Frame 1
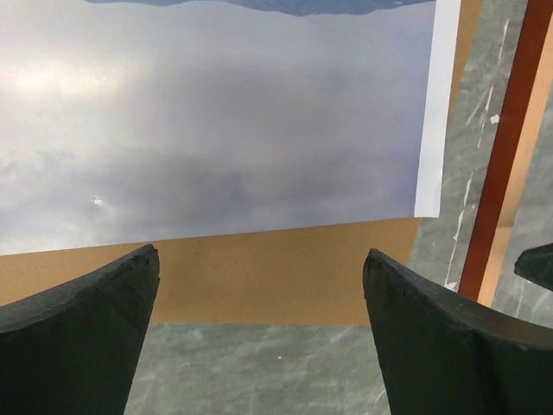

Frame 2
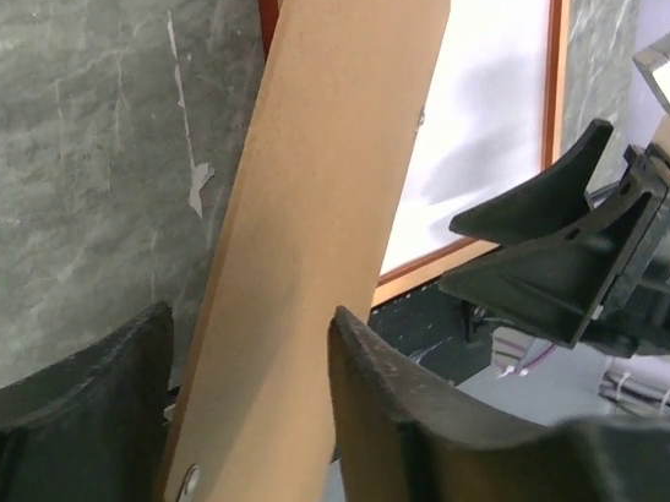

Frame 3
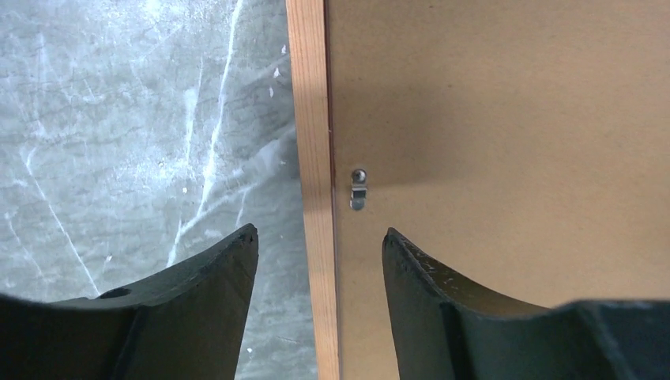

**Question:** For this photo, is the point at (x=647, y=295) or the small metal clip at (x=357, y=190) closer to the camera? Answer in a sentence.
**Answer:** Of the small metal clip at (x=357, y=190) and the point at (x=647, y=295), the one nearer the lens is the small metal clip at (x=357, y=190).

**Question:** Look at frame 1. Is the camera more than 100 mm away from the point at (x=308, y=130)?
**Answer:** Yes.

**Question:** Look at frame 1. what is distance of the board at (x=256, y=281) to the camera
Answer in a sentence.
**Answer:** The board at (x=256, y=281) lies at roughly 230 mm from the camera.

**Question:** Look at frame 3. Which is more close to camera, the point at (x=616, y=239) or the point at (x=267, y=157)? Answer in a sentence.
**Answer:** Between the point at (x=616, y=239) and the point at (x=267, y=157), the one that comes first in depth is the point at (x=267, y=157).

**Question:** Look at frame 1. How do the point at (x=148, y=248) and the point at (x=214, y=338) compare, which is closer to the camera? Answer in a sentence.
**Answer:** Depth-wise, of the point at (x=148, y=248) and the point at (x=214, y=338), the nearer is the point at (x=148, y=248).

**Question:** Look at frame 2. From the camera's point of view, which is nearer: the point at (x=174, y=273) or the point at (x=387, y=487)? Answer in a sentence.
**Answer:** Depth-wise, of the point at (x=174, y=273) and the point at (x=387, y=487), the nearer is the point at (x=387, y=487).

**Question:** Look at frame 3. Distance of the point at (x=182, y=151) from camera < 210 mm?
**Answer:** Yes.

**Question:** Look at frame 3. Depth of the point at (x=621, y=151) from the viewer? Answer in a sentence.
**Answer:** The distance between the camera and the point at (x=621, y=151) comes out to 182 mm.

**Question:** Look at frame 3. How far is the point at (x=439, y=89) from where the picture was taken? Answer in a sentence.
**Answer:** The distance between the camera and the point at (x=439, y=89) comes out to 158 mm.

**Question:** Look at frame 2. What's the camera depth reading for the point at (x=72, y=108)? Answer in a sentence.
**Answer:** In camera coordinates, the point at (x=72, y=108) has a depth of 249 mm.

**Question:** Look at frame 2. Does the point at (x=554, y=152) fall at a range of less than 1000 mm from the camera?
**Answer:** Yes.

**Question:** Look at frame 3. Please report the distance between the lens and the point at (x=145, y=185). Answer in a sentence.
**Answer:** The distance between the lens and the point at (x=145, y=185) is 170 mm.

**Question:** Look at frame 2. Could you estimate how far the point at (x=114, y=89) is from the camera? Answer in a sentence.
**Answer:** The picture puts the point at (x=114, y=89) at a depth of 262 mm.

